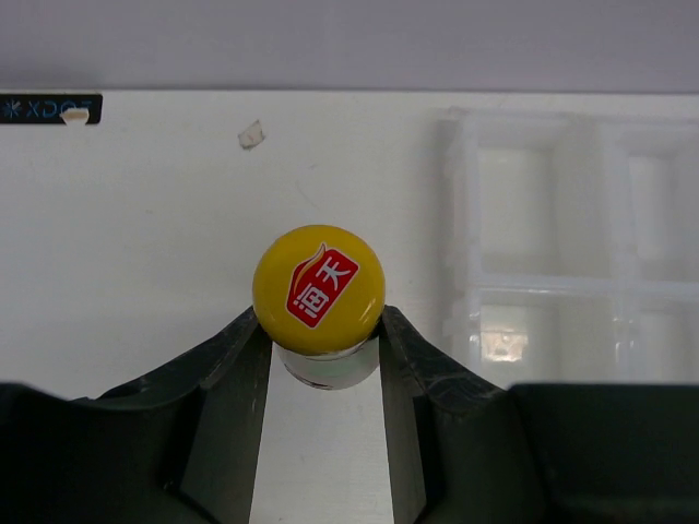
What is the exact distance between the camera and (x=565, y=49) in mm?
378

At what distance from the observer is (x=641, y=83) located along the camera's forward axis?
0.423 metres

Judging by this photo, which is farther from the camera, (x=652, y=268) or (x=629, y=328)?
(x=652, y=268)

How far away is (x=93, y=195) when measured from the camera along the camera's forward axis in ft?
1.364

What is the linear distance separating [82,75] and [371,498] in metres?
0.483

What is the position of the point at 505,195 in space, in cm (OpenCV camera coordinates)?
(15.9, -6.8, 41.6)

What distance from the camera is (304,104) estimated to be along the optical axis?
43.4 centimetres

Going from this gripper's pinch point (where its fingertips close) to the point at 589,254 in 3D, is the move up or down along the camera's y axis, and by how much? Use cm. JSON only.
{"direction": "up", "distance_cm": 2.6}

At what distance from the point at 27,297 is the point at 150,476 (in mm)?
434

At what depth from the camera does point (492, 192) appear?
416mm

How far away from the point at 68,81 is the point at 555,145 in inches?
19.19

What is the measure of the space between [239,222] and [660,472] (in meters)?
0.405

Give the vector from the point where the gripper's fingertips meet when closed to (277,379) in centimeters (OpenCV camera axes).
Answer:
(-5.2, 8.5, 23.7)

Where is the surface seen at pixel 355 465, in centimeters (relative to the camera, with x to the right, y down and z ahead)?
(1.2, 17.4, 37.3)

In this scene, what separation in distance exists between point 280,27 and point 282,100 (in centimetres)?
8.5

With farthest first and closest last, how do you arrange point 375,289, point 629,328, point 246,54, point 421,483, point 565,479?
point 246,54 → point 629,328 → point 375,289 → point 421,483 → point 565,479

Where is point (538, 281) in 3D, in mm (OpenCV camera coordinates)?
(148, 11, 321)

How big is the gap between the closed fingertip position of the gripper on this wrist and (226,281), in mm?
272

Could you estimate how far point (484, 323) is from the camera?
1.296 feet

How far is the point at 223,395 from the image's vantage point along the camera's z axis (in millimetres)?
81

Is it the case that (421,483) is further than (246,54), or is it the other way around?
(246,54)

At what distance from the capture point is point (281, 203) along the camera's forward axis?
16.36 inches

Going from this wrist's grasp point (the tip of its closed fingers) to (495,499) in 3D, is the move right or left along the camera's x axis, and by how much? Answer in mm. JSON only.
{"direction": "right", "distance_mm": 19}

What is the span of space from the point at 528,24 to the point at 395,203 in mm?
184

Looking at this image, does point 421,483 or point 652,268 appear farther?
point 652,268

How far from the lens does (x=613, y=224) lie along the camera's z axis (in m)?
0.329

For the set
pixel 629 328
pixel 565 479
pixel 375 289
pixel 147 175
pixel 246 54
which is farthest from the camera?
pixel 147 175
